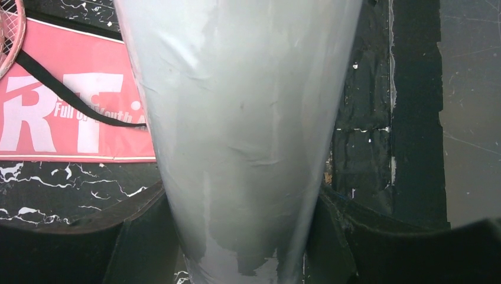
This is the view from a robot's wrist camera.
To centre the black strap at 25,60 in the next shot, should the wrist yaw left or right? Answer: left
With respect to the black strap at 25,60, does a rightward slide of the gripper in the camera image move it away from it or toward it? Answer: away from it
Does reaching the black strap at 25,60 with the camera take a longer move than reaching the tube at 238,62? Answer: yes
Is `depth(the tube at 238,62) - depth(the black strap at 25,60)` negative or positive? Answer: negative
